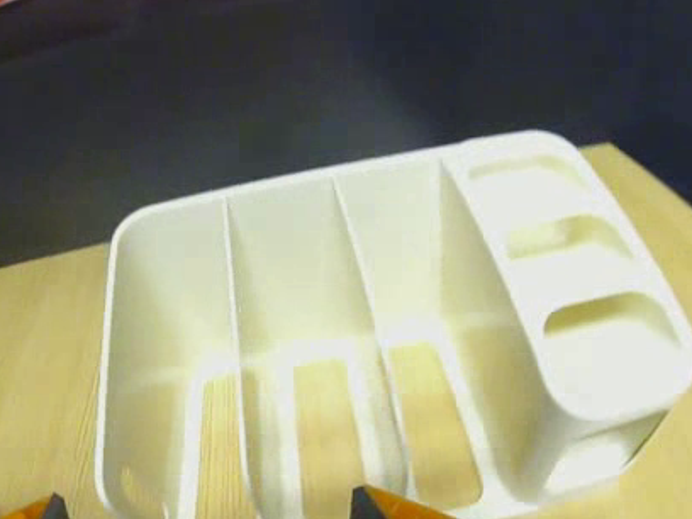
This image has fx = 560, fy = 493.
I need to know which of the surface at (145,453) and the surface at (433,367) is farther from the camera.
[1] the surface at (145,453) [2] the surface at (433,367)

2

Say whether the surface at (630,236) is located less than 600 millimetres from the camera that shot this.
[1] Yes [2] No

1

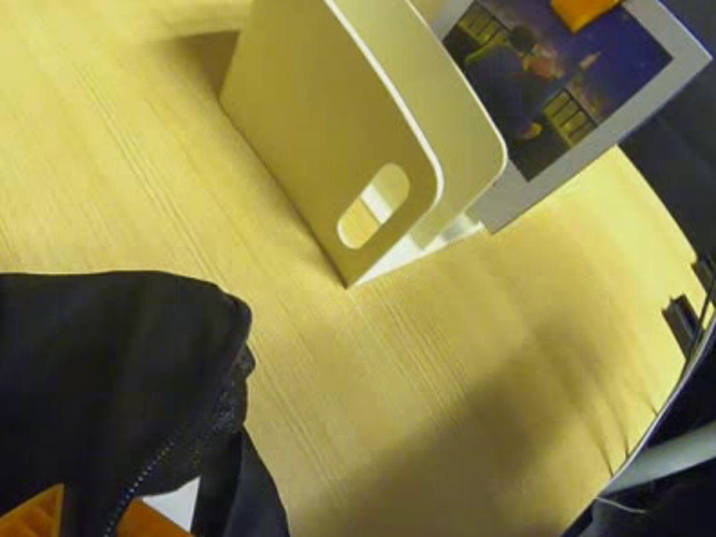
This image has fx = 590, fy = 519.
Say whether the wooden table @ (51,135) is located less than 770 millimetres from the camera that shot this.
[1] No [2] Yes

2

